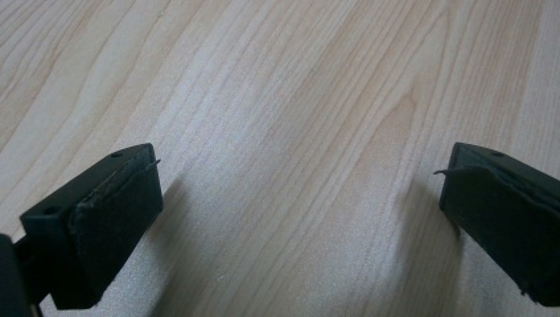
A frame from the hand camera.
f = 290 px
For this photo, is the point at (12, 194) or the point at (427, 35) closer to the camera?
Answer: the point at (12, 194)
Estimate the true distance between the point at (12, 194) and the point at (462, 238).
Answer: around 149mm
Is the point at (167, 41) nearer to the camera than the point at (29, 173), or the other way round?
Answer: the point at (29, 173)
Say the depth of the point at (462, 238).
Answer: around 90mm
